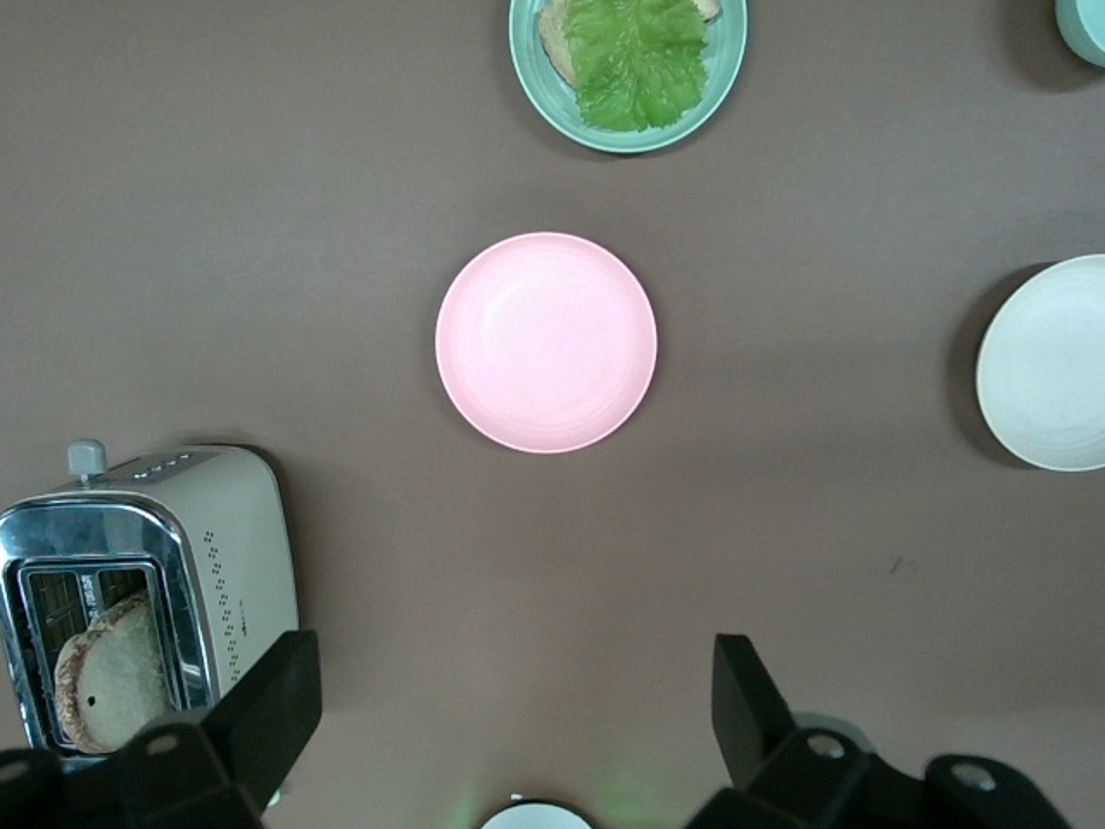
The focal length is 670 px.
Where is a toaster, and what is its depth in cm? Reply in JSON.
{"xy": [182, 525], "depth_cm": 49.1}
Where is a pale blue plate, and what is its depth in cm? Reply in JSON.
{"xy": [727, 33], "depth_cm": 55.6}
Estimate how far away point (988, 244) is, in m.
0.606
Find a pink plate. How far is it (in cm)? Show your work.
Location: (546, 327)
Edge pixels: (435, 342), (655, 342)
Apparent size = 655 - 435 = 220 px
True size ≈ 19.8 cm
Depth = focal length * true size / apparent size = 670 * 19.8 / 220 = 60.3 cm
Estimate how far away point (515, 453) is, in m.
0.647
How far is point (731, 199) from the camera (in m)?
0.602
